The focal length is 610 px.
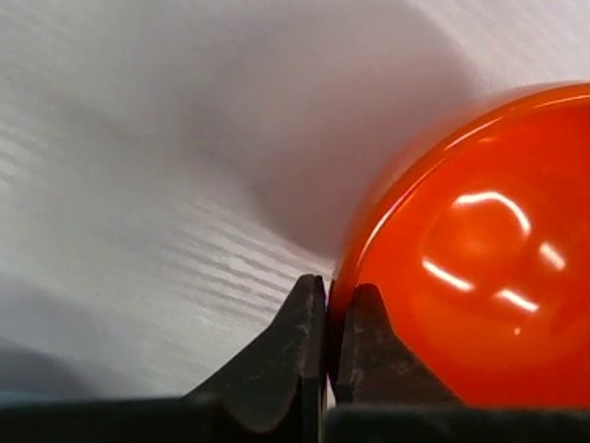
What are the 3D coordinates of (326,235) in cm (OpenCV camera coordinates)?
(1.0, 0.5, 19.7)

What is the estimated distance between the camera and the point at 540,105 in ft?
0.370

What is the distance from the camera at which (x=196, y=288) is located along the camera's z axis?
0.194m

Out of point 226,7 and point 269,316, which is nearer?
point 226,7

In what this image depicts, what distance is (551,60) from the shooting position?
0.636 feet

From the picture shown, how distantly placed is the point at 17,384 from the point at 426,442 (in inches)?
7.29

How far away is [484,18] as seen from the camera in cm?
18.3

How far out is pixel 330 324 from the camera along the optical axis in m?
0.110

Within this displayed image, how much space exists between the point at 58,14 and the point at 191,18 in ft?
0.104

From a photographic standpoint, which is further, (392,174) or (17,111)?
(17,111)

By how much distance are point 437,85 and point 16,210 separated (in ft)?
0.412

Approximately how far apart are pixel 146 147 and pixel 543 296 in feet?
0.394

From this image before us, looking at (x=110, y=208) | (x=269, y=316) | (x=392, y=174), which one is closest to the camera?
(x=392, y=174)

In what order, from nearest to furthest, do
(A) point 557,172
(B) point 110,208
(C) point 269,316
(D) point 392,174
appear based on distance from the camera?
(D) point 392,174 < (A) point 557,172 < (B) point 110,208 < (C) point 269,316

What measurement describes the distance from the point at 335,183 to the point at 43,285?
0.089 metres

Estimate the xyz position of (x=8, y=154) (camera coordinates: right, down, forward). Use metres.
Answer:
(-0.073, -0.017, 0.166)

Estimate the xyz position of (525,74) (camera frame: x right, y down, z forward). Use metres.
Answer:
(0.075, -0.048, 0.193)

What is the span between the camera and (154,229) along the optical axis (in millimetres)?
183

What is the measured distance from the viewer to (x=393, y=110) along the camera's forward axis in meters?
0.187

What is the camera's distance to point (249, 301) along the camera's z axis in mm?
199

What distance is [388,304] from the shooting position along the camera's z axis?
6.43 inches

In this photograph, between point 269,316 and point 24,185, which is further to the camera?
point 269,316
